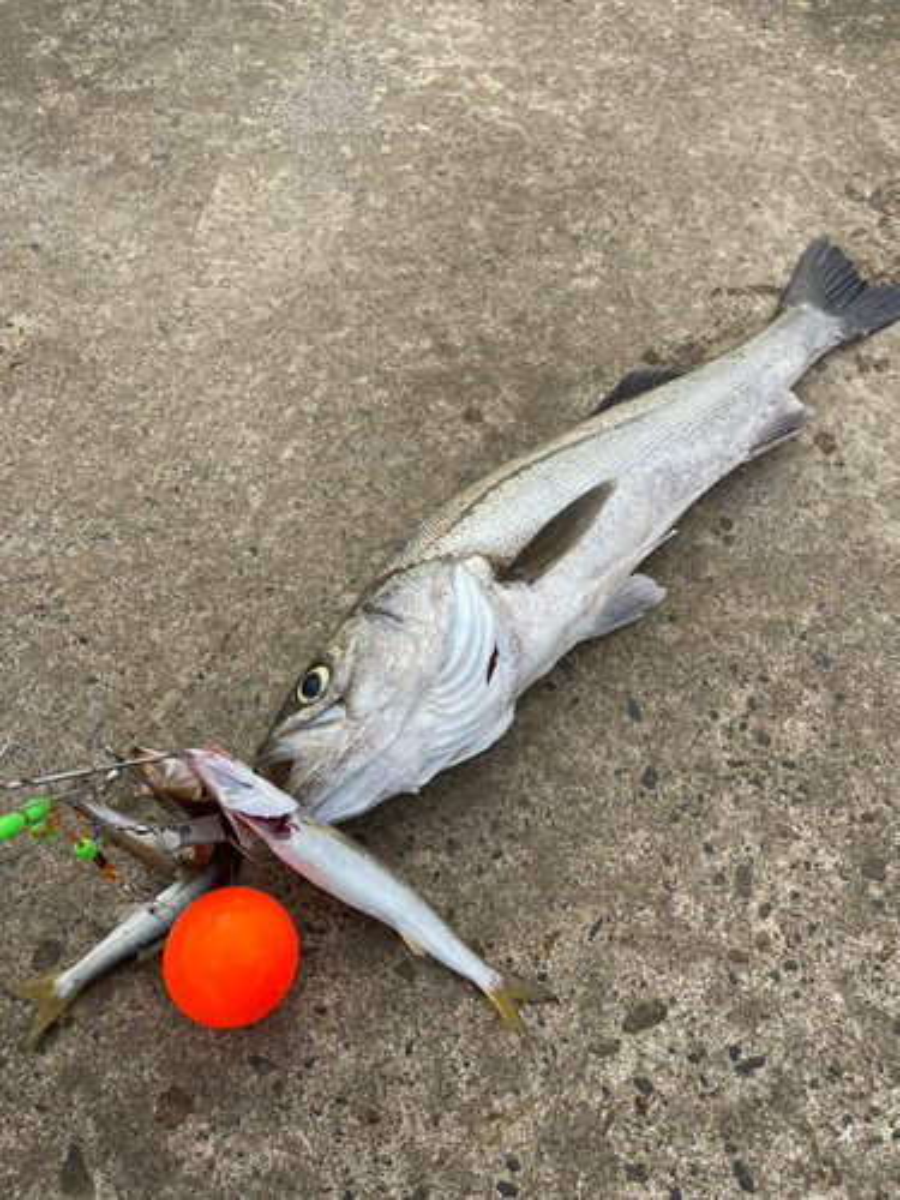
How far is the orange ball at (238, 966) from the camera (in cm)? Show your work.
Edges: (230, 886), (229, 1028)
Real size ≈ 5.7 cm
Size in pixels = √((230 - 229)² + (1028 - 886)²) = 142 px
Focal length ≈ 920 px
Depth = focal length × real size / size in pixels = 920 × 5.7 / 142 = 36.9 cm
